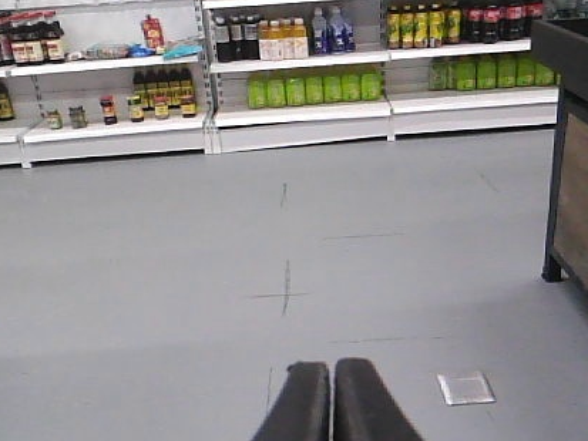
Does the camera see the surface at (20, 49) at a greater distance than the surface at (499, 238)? Yes.
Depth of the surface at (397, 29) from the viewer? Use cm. Roughly 356 centimeters.
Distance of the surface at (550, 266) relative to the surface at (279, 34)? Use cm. Roughly 195 centimeters.
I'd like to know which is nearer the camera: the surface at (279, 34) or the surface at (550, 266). The surface at (550, 266).
